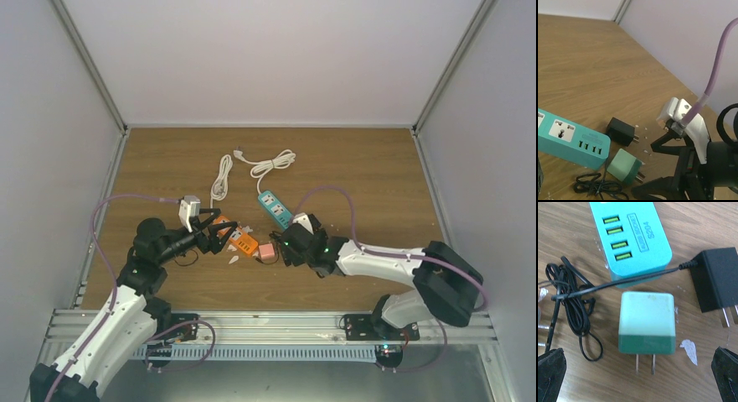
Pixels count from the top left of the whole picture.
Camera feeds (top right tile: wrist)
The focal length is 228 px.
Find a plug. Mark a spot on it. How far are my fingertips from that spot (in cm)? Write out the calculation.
Where the fingertips would meet: at (643, 167), depth ≈ 9.5 cm
Plug: at (620, 131), depth ≈ 41.3 cm
Ahead = object depth − fingertip depth = 41.3 − 9.5 = 31.8 cm
Right of the fingertips ≈ -3.9 cm
Down from the fingertips ≈ 4.8 cm
Total distance = √(ahead² + right² + down²) = √(31.8² + (-3.9)² + 4.8²) = 32.4 cm
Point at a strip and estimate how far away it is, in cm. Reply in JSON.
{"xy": [552, 132], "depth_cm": 33.0}
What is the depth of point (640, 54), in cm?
79.9
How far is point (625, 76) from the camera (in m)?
0.623
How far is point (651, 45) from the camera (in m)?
0.885
